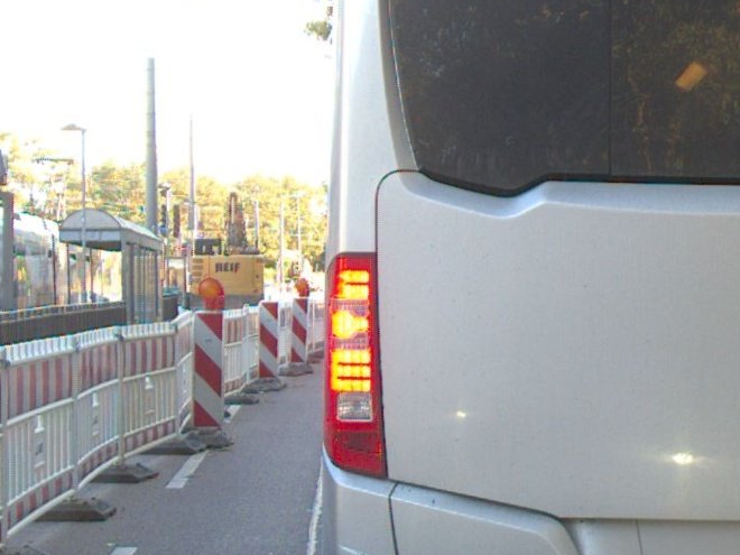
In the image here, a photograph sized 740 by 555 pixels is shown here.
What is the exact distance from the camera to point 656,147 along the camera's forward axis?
5650 mm

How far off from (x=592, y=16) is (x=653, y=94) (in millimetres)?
304

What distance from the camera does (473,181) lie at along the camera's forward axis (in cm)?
580

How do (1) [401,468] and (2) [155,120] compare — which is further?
(2) [155,120]

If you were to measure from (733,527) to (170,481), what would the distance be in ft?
28.3

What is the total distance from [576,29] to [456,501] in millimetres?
1465

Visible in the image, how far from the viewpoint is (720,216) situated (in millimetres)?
5638

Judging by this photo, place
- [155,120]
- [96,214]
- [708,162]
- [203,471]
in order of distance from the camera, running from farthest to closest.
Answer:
[155,120], [96,214], [203,471], [708,162]

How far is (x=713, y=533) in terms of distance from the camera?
5449mm

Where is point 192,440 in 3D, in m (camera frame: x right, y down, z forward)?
(-1.58, 1.40, 16.51)

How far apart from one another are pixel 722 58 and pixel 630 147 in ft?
1.31

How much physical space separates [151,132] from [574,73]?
177 ft

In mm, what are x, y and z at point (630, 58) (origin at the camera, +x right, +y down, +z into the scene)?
(824, -662, 5684)

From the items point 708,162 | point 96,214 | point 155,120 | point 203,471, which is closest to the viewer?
point 708,162

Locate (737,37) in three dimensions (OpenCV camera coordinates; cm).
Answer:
(116, -72, 563)

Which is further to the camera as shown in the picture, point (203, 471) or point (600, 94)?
point (203, 471)

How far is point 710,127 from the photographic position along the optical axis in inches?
221

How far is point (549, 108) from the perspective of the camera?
567cm

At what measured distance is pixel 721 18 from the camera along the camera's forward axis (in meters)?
5.61

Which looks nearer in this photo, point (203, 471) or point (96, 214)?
point (203, 471)

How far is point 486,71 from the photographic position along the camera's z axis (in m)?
5.70

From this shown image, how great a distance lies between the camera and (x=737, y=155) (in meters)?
5.63

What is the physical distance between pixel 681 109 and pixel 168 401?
35.0 ft
